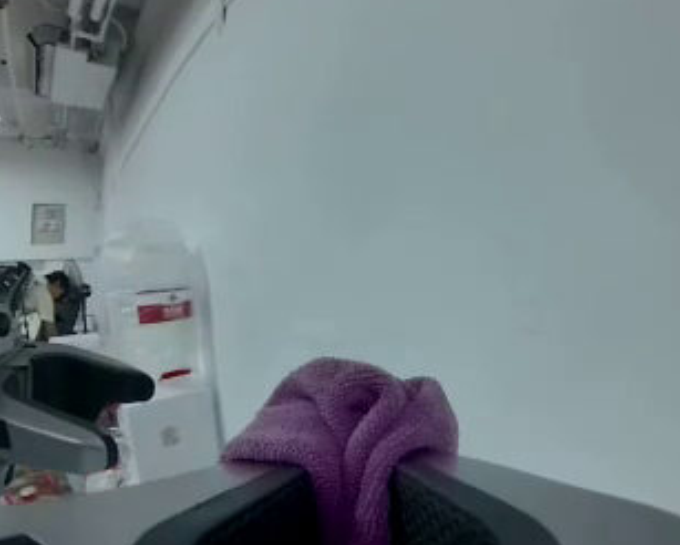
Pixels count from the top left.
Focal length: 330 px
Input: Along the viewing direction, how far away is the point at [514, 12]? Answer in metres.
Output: 0.337 metres
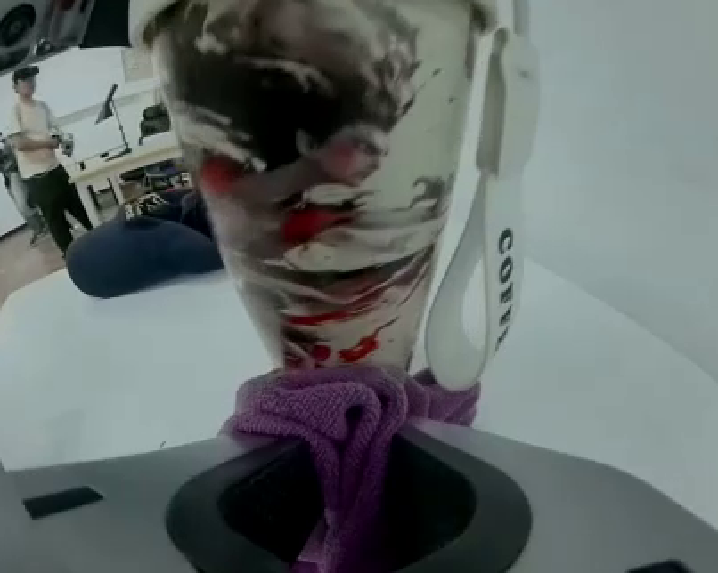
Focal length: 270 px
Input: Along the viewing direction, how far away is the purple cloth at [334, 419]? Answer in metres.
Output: 0.087 metres
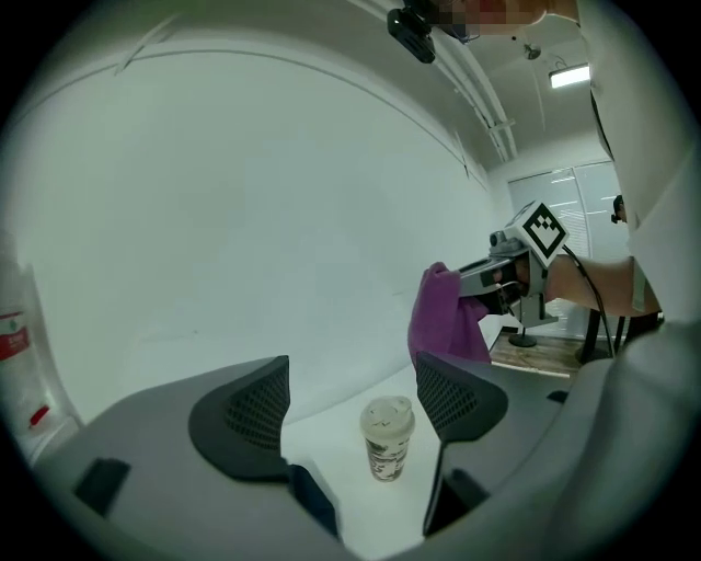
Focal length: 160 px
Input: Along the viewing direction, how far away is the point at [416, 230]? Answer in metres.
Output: 0.748 metres
